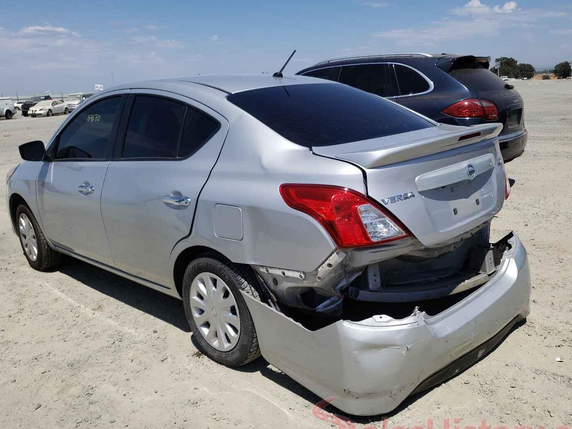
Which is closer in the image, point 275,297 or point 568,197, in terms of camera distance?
point 275,297

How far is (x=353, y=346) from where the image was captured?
2.45 m

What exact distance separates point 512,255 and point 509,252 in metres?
0.06

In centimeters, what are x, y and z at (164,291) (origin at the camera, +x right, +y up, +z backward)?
(-83, -53, -365)

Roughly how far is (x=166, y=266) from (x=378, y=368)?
1.63m

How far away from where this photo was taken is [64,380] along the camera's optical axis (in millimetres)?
3333

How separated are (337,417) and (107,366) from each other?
1585 millimetres

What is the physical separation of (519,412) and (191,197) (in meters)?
2.14

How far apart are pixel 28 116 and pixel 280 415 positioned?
45.2m

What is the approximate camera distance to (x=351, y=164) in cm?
253

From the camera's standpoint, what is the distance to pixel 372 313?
2721 mm

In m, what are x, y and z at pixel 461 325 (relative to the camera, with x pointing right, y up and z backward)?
(0.89, -0.56, -2.67)

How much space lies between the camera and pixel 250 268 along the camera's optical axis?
294 cm

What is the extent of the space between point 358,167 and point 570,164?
7.62 m

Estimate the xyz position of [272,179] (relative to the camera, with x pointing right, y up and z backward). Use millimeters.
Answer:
(-69, 179, -2748)

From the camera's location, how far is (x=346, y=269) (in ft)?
8.44

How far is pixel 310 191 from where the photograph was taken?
2.56 meters

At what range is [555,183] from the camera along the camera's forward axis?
7513 millimetres

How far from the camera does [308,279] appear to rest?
8.57 feet

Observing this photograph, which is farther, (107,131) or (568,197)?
(568,197)

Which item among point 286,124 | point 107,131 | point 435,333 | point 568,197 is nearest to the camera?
point 435,333

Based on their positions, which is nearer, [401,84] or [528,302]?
[528,302]

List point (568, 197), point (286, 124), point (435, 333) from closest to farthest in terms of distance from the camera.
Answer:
point (435, 333), point (286, 124), point (568, 197)
